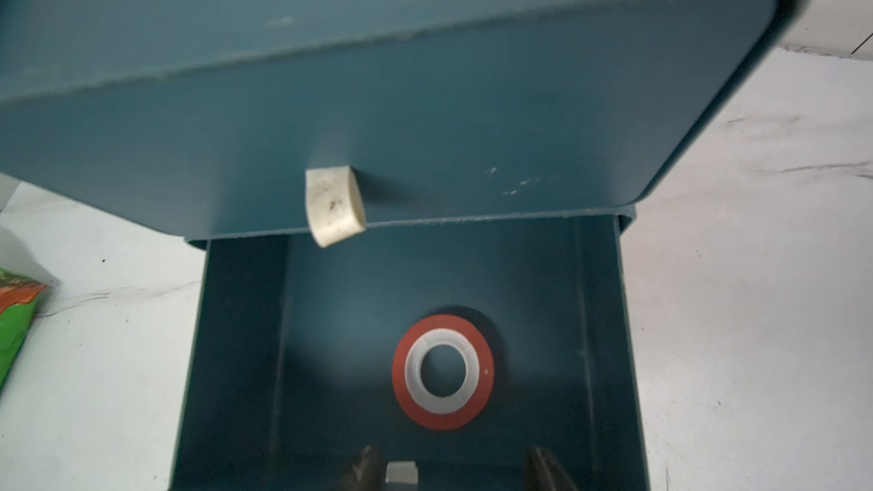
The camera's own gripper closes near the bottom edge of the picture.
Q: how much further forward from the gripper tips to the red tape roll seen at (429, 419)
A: Approx. 5.0 cm.
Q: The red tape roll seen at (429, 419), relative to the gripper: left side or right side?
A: Left.
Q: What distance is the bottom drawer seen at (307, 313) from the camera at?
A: Approx. 18.2 cm.
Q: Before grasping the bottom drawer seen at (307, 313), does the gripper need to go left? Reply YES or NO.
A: YES.
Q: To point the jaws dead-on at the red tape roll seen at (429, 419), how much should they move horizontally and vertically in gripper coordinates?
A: 1.2 cm to the left; 3.9 cm down.
